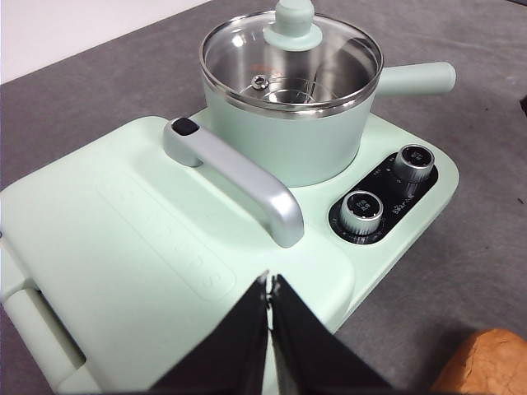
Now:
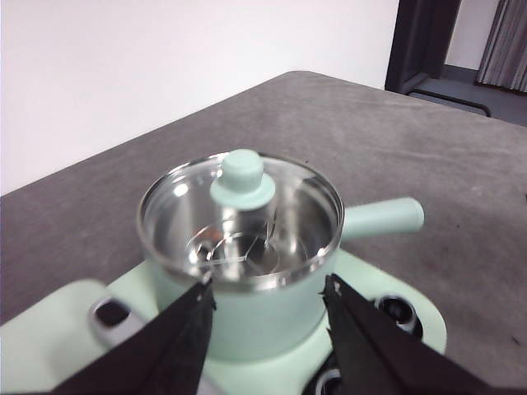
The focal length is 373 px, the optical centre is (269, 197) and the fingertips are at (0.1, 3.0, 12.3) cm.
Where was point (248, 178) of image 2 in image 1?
[300, 20]
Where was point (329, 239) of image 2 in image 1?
[366, 83]
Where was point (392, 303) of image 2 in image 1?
[414, 151]
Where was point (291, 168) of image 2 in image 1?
[337, 27]
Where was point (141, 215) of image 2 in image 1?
[203, 55]
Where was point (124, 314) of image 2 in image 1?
[195, 128]
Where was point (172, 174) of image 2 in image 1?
[232, 23]
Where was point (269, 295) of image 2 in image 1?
[310, 121]
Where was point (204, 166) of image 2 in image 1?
[258, 21]
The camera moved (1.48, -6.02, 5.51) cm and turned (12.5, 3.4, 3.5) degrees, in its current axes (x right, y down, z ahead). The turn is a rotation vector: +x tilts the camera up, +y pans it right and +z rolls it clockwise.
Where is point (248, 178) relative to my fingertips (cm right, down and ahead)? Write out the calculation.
In image 1: (300, 20)
Lens distortion: small
Corrected for the turn = (300, 20) rotated by (-12.5, -3.4, -3.5) degrees = (269, 111)
Parallax in y = 111 − 178 = -67 px
Pixels from centre = 111 − 197 = -86 px
Depth = (focal length × move down − pixels from centre × move ahead) ÷ parallax = (373 × (-6.02) − (-86) × 5.51) ÷ (-67) = (-2245.46 − (-473.86)) ÷ (-67) = -1771.6 ÷ (-67) = 26.4 cm
Right of the camera = (x − centre x) × depth ÷ focal length = (248 − 269) × 26.4 ÷ 373 = -1.5 cm
Down from the camera = (y − centre y) × depth ÷ focal length = (178 − 197) × 26.4 ÷ 373 = -1.3 cm
Offset = (right, down, depth) − fingertips = (-1.5, -1.3, 26.4) − (0.1, 3.0, 12.3) = (-1.6, -4.3, 14.1) cm
Is that point where the fingertips would close? no
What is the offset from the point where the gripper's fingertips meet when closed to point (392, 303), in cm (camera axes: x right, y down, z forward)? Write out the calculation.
In image 1: (414, 151)
Lens distortion: small
Corrected for the turn = (414, 151) rotated by (-12.5, -3.4, -3.5) degrees = (388, 225)
Parallax in y = 225 − 303 = -78 px
Pixels from centre = 225 − 197 = 28 px
Depth = (focal length × move down − pixels from centre × move ahead) ÷ parallax = (373 × (-6.02) − 28 × 5.51) ÷ (-78) = (-2245.46 − 154.28) ÷ (-78) = -2399.74 ÷ (-78) = 30.8 cm
Right of the camera = (x − centre x) × depth ÷ focal length = (392 − 269) × 30.8 ÷ 373 = 10.2 cm
Down from the camera = (y − centre y) × depth ÷ focal length = (303 − 197) × 30.8 ÷ 373 = 8.8 cm
Offset = (right, down, depth) − fingertips = (10.2, 8.8, 30.8) − (0.1, 3.0, 12.3) = (10.1, 5.8, 18.5) cm
Is that point where the fingertips would close? no
